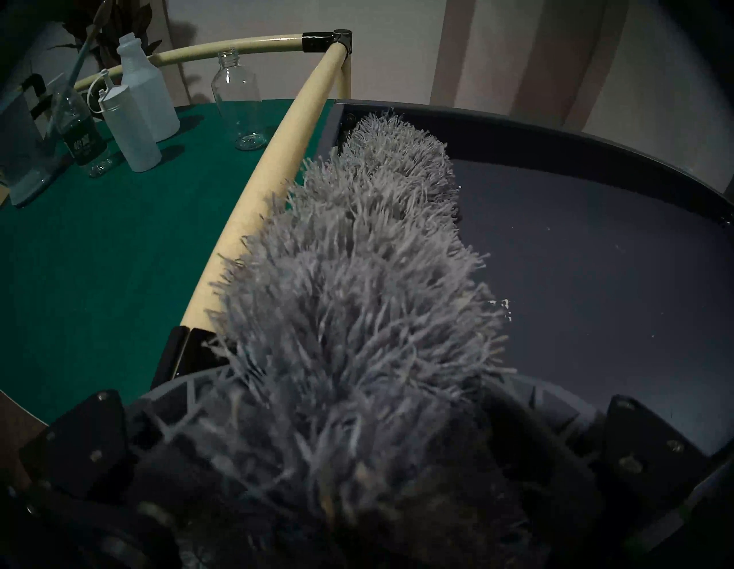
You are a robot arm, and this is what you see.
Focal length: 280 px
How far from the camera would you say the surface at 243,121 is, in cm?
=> 37
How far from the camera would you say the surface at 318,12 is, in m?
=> 1.04
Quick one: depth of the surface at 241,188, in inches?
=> 14
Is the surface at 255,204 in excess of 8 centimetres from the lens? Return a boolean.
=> True
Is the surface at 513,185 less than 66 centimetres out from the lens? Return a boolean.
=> True
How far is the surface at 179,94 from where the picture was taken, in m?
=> 1.30
